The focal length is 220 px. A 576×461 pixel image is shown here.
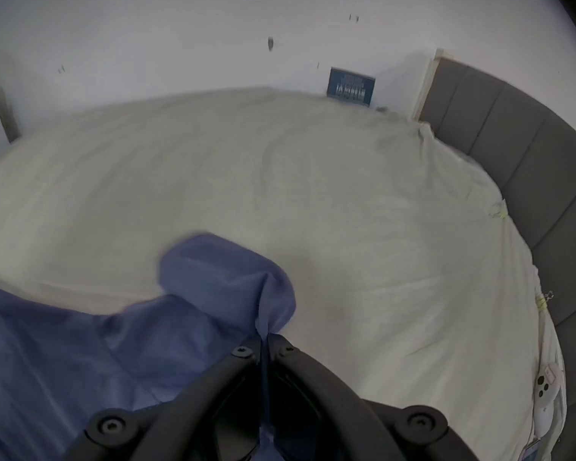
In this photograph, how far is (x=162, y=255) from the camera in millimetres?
192

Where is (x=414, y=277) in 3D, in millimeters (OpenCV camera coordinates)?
(143, 50, 212)

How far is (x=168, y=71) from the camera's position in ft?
1.96

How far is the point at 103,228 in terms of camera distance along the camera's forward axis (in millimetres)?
199

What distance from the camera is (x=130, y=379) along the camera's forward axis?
0.10m

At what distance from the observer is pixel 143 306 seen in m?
0.14

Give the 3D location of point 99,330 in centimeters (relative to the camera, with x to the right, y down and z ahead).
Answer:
(-15.9, 8.3, 12.1)

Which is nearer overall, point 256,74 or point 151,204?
point 151,204

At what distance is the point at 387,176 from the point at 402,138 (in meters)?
0.23

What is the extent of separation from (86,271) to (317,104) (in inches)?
26.35

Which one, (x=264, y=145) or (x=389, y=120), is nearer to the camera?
(x=264, y=145)

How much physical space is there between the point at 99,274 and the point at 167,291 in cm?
9.5

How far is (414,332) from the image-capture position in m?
0.17

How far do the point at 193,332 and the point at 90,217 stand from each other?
227mm

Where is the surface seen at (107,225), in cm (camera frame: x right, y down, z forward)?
(-22.0, -1.0, 20.2)

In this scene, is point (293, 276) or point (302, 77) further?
point (302, 77)

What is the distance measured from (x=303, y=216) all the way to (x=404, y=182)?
0.676 feet

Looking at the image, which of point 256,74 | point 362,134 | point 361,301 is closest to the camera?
point 361,301

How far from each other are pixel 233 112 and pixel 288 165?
0.863 feet

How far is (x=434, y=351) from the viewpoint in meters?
0.16

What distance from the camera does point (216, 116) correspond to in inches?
16.78

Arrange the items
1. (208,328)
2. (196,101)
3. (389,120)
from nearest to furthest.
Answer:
(208,328) → (196,101) → (389,120)

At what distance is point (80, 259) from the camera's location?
16.7 centimetres
